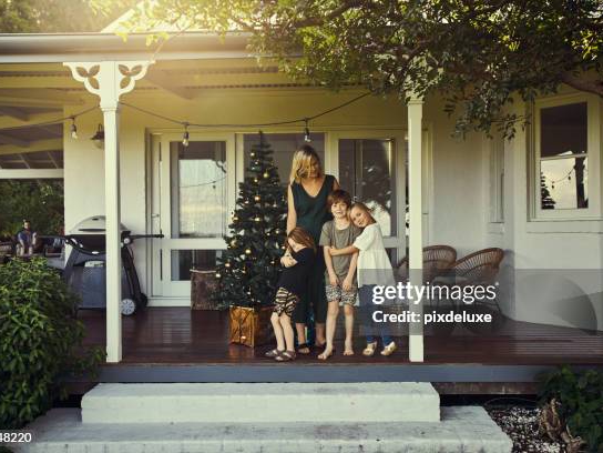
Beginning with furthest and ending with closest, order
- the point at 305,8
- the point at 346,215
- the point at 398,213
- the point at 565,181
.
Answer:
the point at 398,213 > the point at 565,181 > the point at 346,215 > the point at 305,8

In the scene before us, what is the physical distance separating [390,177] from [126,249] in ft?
11.0

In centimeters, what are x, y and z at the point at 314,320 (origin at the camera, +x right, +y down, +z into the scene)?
(11, 79, 528)

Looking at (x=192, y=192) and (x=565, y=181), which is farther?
(x=192, y=192)

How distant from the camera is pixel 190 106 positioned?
7.77 m

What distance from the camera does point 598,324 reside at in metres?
6.24

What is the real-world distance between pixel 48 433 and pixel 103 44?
290 cm

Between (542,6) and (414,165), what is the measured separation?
1389mm

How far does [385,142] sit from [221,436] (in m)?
4.64

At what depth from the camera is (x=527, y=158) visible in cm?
658

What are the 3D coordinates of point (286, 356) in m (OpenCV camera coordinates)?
(-0.12, 1.00, 4.82)

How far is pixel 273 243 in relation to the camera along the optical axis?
17.8 ft

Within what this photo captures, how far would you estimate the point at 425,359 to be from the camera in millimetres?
4923

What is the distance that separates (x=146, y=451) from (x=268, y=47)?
115 inches

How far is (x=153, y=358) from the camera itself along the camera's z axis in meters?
4.99

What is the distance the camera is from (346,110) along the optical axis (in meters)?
7.69

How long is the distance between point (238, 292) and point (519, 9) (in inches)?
121

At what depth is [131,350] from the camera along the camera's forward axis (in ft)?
17.4

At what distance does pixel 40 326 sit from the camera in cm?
417

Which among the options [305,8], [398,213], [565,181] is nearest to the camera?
[305,8]

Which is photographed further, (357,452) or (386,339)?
(386,339)

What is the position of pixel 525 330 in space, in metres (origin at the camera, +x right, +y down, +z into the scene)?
(2.20, 1.02, 6.17)
